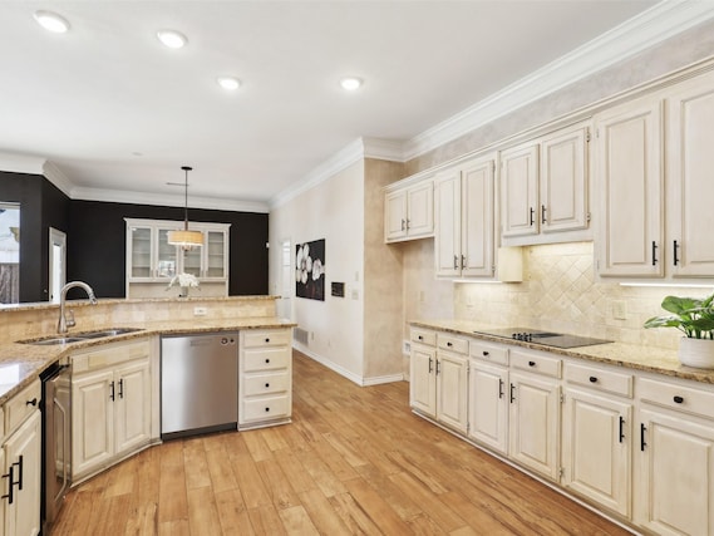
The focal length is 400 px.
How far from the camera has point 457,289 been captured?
4163 mm

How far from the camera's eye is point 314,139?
473cm

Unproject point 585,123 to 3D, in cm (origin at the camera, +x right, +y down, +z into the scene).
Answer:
(145, -92, 261)

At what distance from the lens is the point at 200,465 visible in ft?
9.21

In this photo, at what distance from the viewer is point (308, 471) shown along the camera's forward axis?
9.04 feet

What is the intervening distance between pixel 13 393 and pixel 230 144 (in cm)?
395

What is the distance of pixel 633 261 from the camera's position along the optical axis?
91.7 inches

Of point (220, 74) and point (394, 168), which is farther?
point (394, 168)

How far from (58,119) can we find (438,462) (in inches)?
189

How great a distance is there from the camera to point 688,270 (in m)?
2.11

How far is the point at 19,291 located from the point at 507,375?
5899mm

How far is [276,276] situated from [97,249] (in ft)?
11.1

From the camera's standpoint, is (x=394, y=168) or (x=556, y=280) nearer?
(x=556, y=280)

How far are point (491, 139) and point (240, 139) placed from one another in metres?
2.83

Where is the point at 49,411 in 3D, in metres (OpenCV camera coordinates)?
(-1.59, 0.74, 1.99)

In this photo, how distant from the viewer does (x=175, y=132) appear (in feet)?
14.6

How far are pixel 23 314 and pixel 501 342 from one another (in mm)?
3389

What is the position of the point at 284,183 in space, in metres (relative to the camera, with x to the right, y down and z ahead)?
(-1.29, -1.48, 6.99)

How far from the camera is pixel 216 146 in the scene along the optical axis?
16.3ft

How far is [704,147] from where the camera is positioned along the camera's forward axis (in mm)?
2040

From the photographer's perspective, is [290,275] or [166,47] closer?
[166,47]

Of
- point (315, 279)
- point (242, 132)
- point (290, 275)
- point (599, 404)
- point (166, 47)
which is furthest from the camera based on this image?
point (290, 275)

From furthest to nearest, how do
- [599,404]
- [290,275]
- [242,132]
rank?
[290,275] > [242,132] > [599,404]
